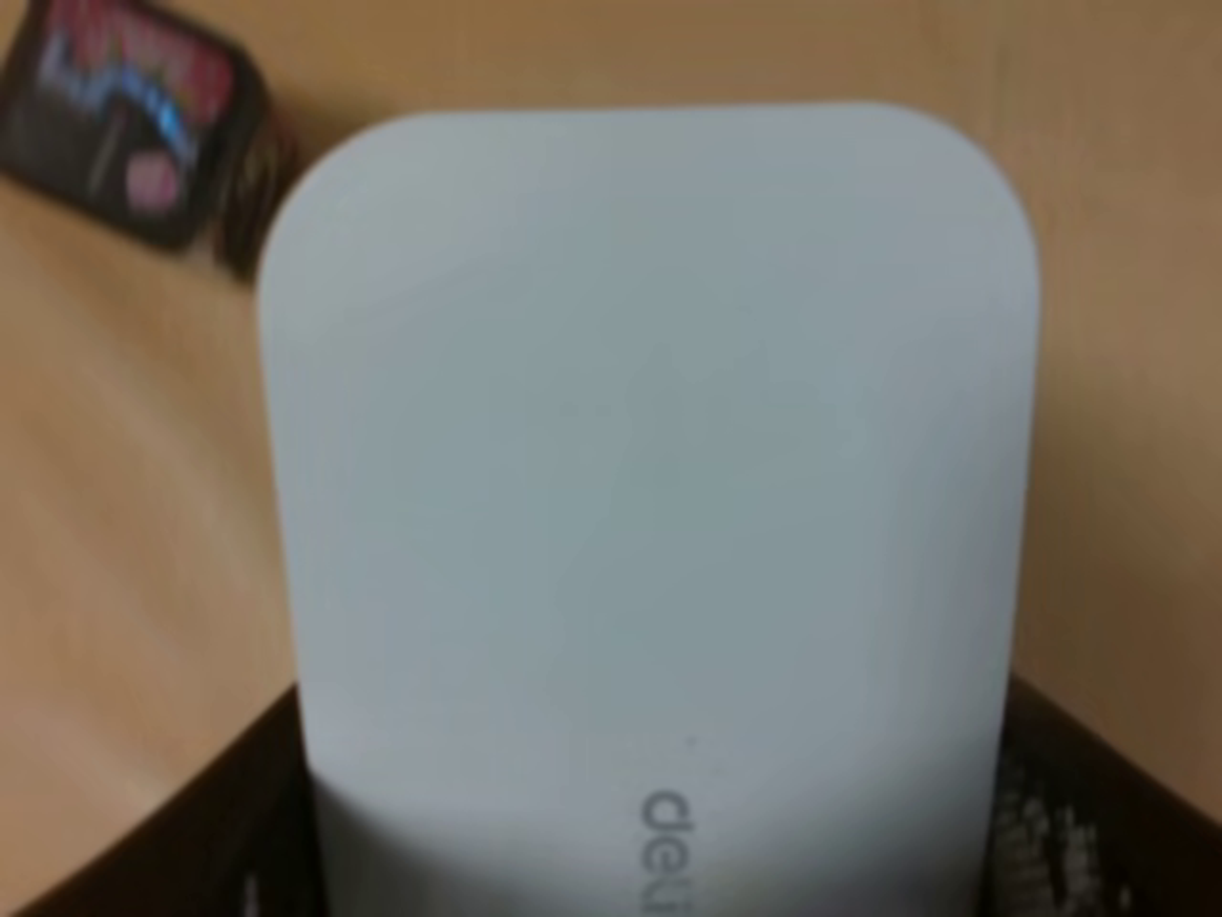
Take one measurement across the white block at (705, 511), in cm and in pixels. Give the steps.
Physical size ≈ 6.1 cm
Edge pixels: (279, 511), (1022, 511)
Apparent size = 1022 − 279 = 743 px
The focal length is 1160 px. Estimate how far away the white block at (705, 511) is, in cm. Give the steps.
Distance = focal length × physical size / apparent size = 1160 × 6.1 / 743 = 9.5 cm
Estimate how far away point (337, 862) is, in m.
0.103
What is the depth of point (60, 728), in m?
0.302
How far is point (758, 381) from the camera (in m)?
0.092
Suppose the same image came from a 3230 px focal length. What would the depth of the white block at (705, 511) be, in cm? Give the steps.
Distance = focal length × physical size / apparent size = 3230 × 6.1 / 743 = 26.5 cm
